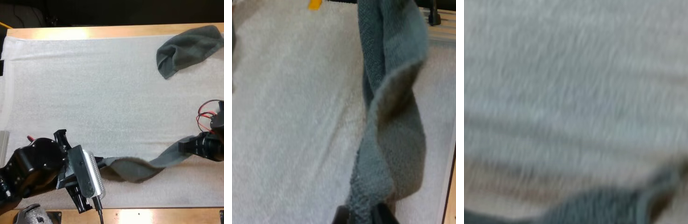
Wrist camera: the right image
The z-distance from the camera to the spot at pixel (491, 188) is 508 millimeters.
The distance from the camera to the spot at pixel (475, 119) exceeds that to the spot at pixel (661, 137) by 91 millimeters.
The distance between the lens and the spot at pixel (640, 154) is 442 millimeters.
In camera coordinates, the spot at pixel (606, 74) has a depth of 457 millimeters.
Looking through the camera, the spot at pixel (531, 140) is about 492 millimeters away.
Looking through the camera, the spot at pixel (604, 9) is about 460 millimeters away.
